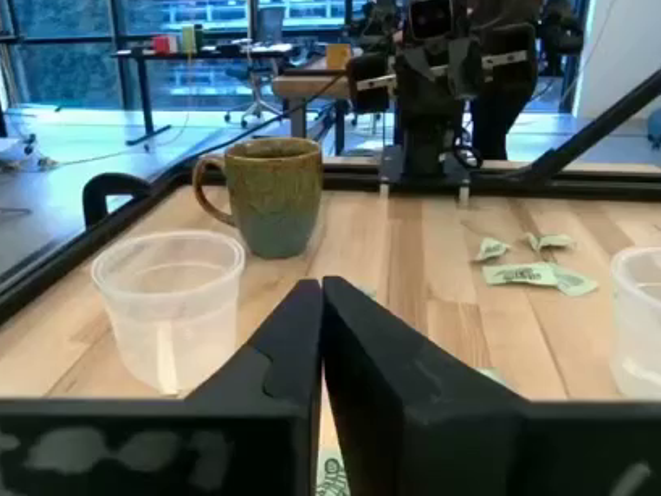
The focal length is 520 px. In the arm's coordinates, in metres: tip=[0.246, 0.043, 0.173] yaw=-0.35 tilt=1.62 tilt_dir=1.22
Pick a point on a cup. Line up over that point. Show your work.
Cup: at (270, 167)
Spot straight below the gripper: below the image
Error right in the image ≈ -0.020 m
Error up in the image ≈ 0.422 m
Image right, in the arm's axes = (cos(yaw), sin(yaw)) = (cos(-0.35), sin(-0.35)) = (0.939, -0.343)
Image up, in the arm's axes = (-sin(yaw), cos(yaw)) = (0.343, 0.939)
Move = error right · image right + error up · image up = -0.020 · (0.939, -0.343) + 0.422 · (0.343, 0.939) = (0.126, 0.403) m
Target = tip + move = (0.246, 0.043) + (0.126, 0.403) = (0.372, 0.446) m
Distance to move = √(0.126² + 0.403²) = 0.422 m
Lined up to begin with (within 0.02 m)? 0.422 ≥ 0.02, so no
